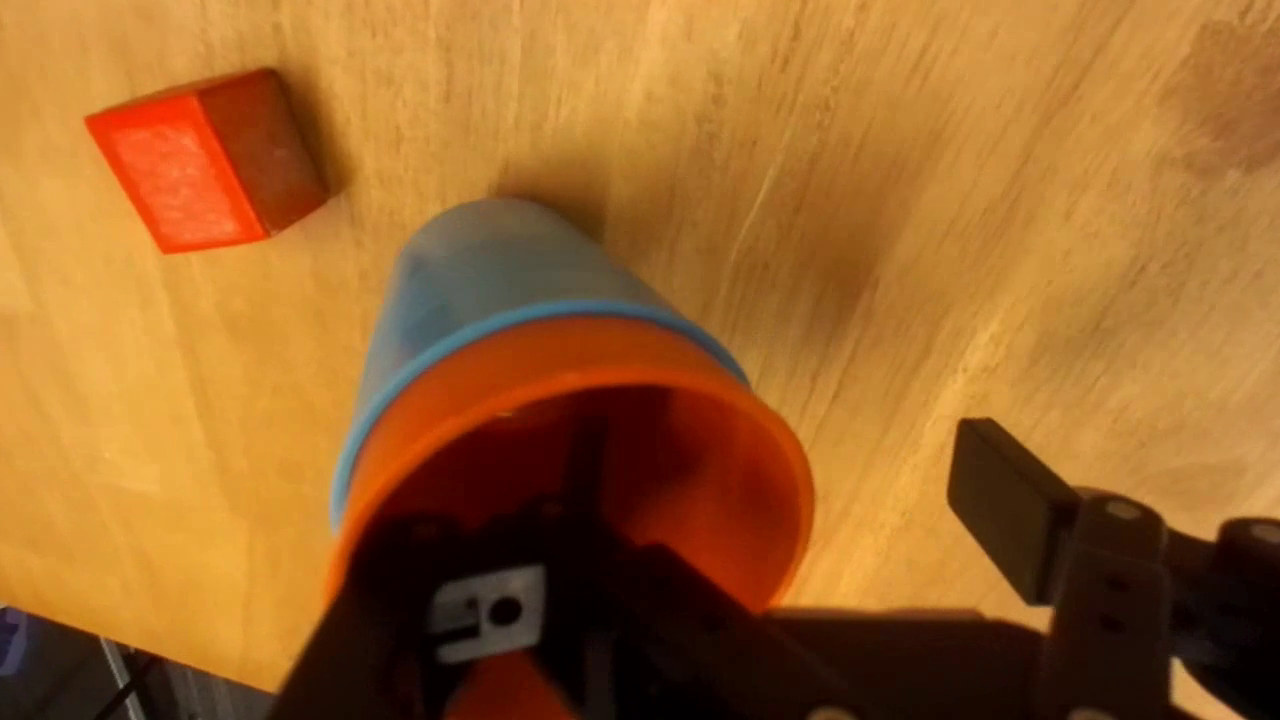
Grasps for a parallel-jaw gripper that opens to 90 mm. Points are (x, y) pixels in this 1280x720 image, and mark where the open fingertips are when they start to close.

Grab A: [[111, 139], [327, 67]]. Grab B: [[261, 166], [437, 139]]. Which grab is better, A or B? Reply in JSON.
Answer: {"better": "A", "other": "finger_hits_object"}

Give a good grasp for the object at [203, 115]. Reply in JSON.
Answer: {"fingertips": [[178, 257], [361, 96]]}

